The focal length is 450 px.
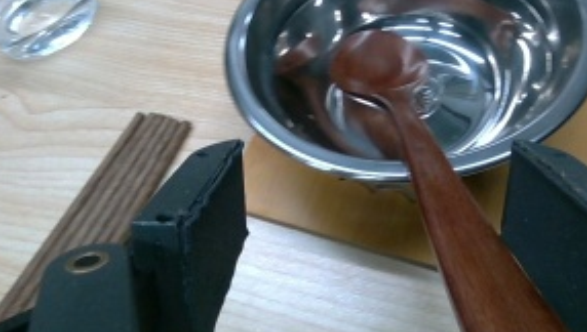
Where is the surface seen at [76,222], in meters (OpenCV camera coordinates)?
(-0.093, 0.024, 0.205)

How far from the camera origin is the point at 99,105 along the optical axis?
0.246 meters

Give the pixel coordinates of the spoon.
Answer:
(436, 181)

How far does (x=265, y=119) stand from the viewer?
5.88 inches

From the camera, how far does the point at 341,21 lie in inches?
8.11

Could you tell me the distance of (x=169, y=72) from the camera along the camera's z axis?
0.247 m

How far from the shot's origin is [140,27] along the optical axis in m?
0.275

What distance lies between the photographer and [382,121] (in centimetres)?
18.3

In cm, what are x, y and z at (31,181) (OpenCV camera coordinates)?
(-12.6, 0.7, 22.9)

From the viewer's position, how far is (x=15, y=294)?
0.635 ft

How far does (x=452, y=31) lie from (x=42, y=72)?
23.3 centimetres

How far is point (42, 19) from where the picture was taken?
26.5 centimetres

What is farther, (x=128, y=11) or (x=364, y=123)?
(x=128, y=11)

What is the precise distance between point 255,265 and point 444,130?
0.095m

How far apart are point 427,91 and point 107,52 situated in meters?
0.188

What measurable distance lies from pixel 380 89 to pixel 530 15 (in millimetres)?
67

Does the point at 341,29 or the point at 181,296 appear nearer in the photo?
the point at 181,296

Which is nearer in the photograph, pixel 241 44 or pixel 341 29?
pixel 241 44
